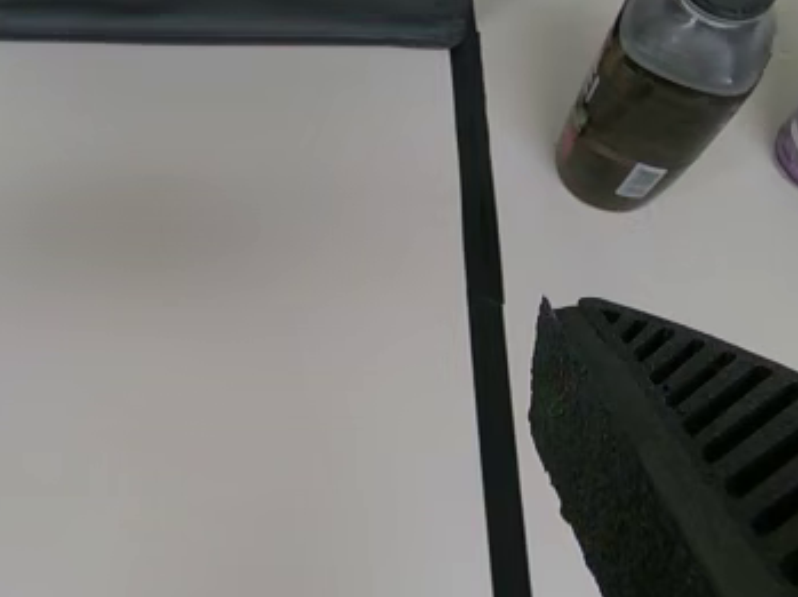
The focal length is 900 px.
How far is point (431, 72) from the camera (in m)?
0.536
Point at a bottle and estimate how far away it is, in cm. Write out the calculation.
Location: (687, 51)
Edges: (612, 33), (743, 97)
Size in pixels = √((743 - 612)² + (97 - 33)²) = 146 px
Actual size ≈ 6.3 cm
Distance = focal length × actual size / size in pixels = 900 × 6.3 / 146 = 38.8 cm
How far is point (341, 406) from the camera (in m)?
0.448
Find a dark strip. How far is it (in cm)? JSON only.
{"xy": [474, 142], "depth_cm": 51.6}
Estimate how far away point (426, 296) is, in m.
0.474
